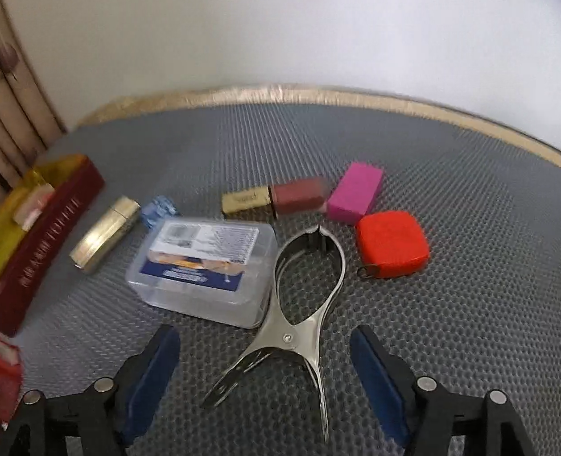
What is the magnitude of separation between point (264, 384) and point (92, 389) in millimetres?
107

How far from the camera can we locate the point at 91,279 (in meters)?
0.211

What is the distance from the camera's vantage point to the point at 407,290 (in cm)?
17.1

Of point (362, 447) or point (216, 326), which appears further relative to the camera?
point (216, 326)

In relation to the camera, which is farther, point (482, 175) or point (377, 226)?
point (482, 175)

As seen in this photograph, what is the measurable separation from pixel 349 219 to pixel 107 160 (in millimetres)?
373

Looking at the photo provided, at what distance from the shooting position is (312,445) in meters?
0.115

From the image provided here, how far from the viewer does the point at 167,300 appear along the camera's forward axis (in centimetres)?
16.4

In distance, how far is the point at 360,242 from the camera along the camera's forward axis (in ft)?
0.610

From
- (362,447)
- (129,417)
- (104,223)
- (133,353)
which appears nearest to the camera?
(129,417)

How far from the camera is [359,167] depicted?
9.21 inches

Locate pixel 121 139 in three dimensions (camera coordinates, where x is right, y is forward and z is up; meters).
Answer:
(-0.268, 0.400, 0.159)

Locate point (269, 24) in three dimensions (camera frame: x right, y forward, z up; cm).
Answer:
(-1.2, 35.8, 33.2)

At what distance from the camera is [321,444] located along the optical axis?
0.115m

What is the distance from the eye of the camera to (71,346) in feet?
0.549

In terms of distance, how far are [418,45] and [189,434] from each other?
0.510 meters

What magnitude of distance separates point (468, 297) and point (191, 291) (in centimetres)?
18.7

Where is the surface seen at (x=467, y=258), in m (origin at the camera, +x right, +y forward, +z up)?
(0.146, 0.178, -0.020)

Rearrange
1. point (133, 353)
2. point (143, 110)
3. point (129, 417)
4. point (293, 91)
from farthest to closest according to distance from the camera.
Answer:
point (143, 110) > point (293, 91) > point (133, 353) > point (129, 417)

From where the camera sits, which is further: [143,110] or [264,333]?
[143,110]

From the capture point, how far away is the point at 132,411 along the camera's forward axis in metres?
0.056

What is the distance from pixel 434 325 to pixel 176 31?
0.581 m

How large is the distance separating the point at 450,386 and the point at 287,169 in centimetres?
23.1
